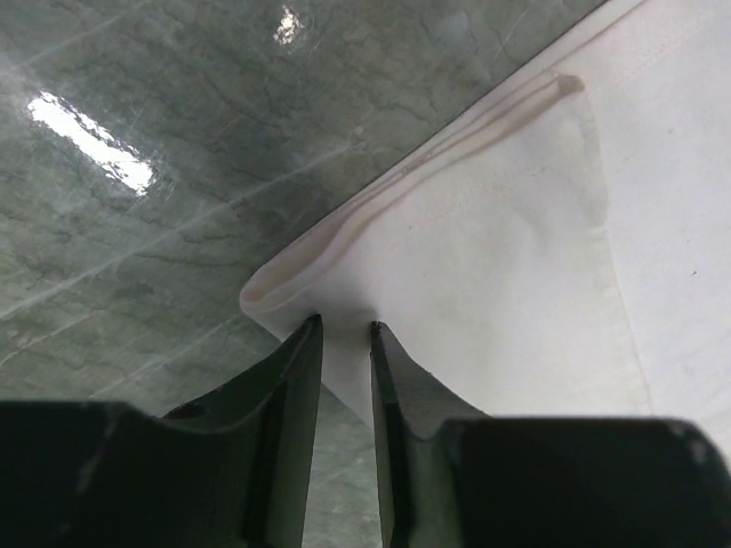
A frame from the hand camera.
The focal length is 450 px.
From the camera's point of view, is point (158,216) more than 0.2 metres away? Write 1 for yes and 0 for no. 0
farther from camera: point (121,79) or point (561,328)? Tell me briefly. In this photo, of point (121,79) and point (561,328), the more distant one is point (561,328).
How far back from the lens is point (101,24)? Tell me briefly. From the viewpoint of this photo, point (101,24) is 0.103 metres away.
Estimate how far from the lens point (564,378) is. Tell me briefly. Relative to the camera, point (564,378) sits at a depth of 0.213 metres.
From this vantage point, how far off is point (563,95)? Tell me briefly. Seen from the camera, point (563,95) lies at a depth of 0.143 metres.
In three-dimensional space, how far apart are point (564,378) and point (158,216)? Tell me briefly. The distance from point (564,378) to point (158,216) is 0.189 metres.
